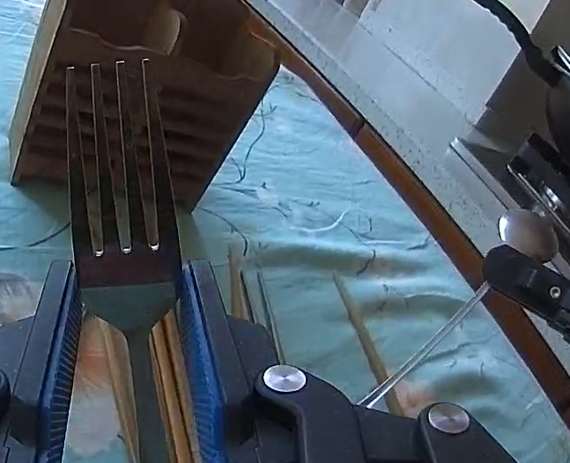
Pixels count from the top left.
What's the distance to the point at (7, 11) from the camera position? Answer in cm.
Roughly 47.6 cm from the viewpoint.

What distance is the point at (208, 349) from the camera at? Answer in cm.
Depth: 9.2 cm.

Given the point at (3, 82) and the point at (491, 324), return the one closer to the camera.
The point at (3, 82) sits closer.

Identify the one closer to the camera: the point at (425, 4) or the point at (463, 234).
The point at (463, 234).

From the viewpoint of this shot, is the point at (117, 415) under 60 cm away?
yes

